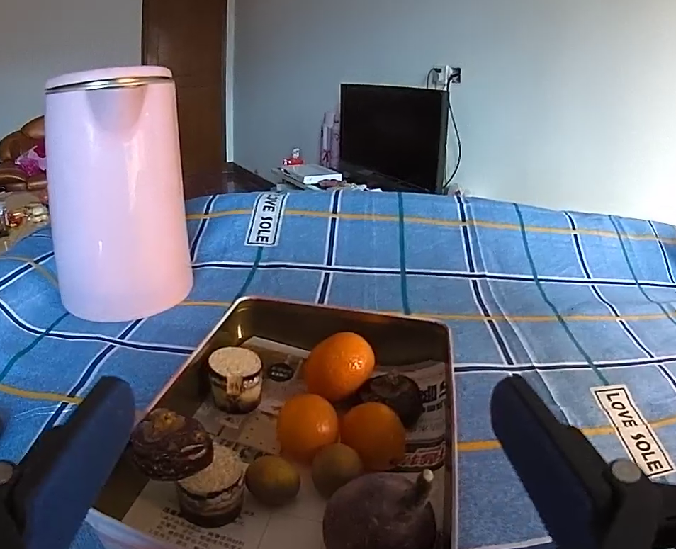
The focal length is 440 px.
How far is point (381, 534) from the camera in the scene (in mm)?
144

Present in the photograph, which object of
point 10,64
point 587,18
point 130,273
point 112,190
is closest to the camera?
point 112,190

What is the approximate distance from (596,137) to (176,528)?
1.53m

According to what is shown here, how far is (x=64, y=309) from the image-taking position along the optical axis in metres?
0.35

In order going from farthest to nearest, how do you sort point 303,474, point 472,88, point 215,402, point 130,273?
point 472,88 → point 130,273 → point 215,402 → point 303,474

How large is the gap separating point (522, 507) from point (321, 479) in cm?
11.1

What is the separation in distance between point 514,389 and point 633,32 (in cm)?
148.6

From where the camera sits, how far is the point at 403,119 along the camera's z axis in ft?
5.91

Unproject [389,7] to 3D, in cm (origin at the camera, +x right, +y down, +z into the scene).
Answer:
(28.7, -137.7, 193.1)

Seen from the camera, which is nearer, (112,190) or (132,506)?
(132,506)

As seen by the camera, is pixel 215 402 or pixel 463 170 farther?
pixel 463 170

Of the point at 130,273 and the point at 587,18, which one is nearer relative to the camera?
the point at 130,273

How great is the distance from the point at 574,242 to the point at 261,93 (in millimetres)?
3533

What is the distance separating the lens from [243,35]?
365.0 cm

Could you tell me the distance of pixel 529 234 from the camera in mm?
496

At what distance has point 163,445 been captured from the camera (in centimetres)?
16.4

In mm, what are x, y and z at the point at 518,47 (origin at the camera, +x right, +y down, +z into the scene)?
(702, -850, 1386)

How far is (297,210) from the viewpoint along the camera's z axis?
50.1 cm

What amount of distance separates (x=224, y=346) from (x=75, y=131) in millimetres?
204

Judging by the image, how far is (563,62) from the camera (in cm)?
124.3

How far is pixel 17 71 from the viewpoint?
9.208 ft

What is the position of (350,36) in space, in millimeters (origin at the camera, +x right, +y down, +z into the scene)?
(90, -1392, 2271)

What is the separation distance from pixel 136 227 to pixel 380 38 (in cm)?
214.6
